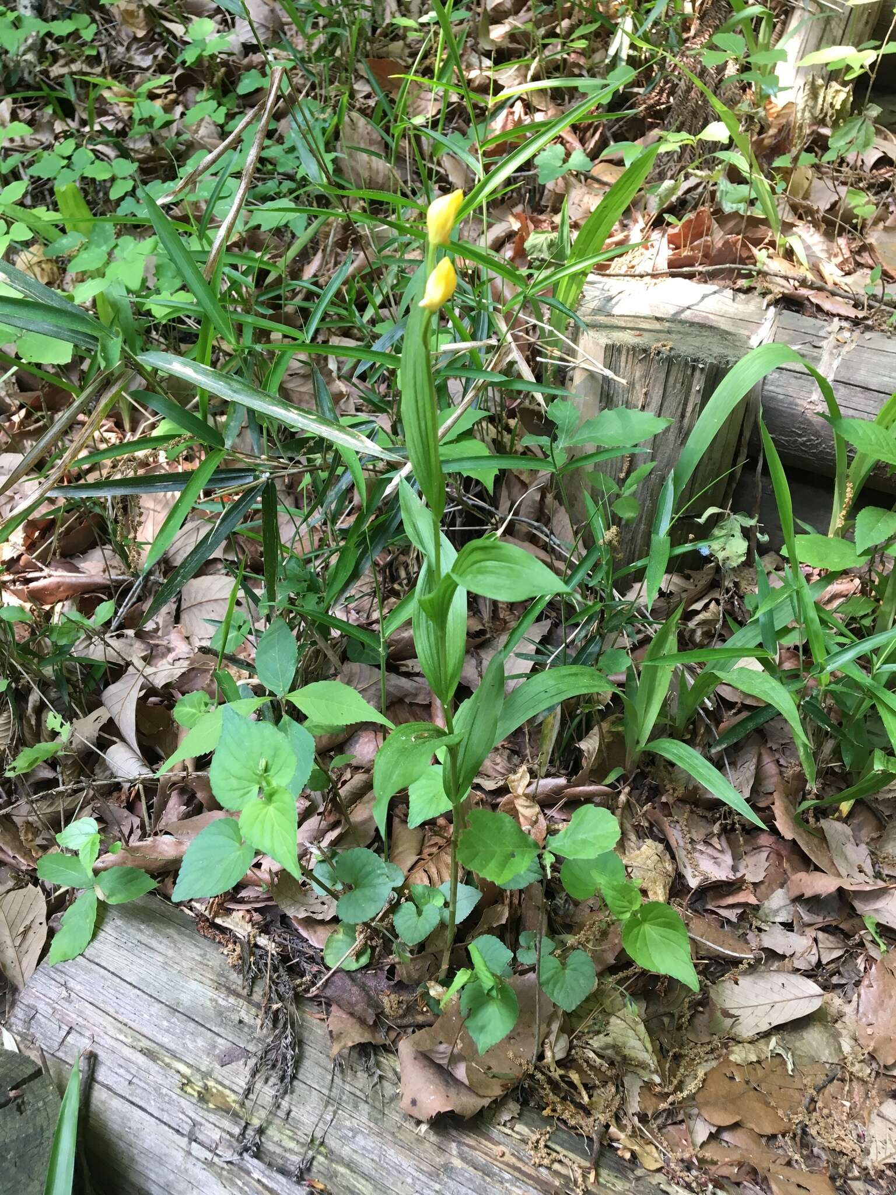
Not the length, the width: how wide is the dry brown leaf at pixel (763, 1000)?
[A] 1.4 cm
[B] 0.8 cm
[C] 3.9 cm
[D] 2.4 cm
C
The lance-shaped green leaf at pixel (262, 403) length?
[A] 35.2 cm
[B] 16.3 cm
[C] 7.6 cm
B
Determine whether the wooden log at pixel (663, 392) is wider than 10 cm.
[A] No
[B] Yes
B
